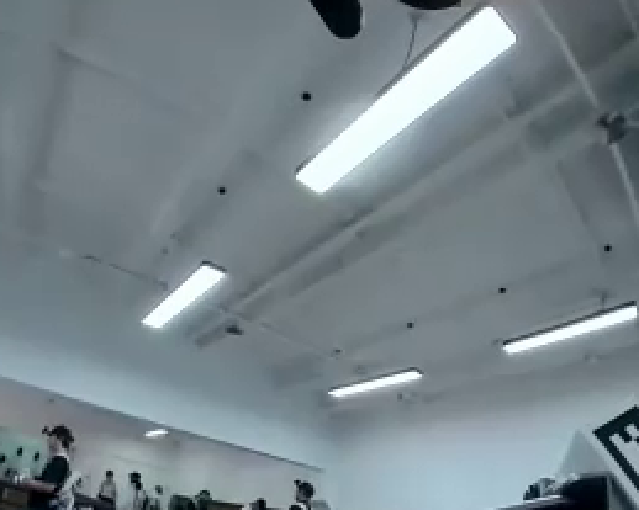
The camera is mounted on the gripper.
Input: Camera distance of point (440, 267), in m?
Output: ~4.488 m
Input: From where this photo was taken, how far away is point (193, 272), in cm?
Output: ~328.5 cm
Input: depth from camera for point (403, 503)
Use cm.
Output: ~562.4 cm
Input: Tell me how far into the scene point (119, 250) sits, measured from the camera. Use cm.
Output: ~441.1 cm
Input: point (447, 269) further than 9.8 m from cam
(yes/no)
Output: no
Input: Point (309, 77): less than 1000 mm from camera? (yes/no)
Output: no
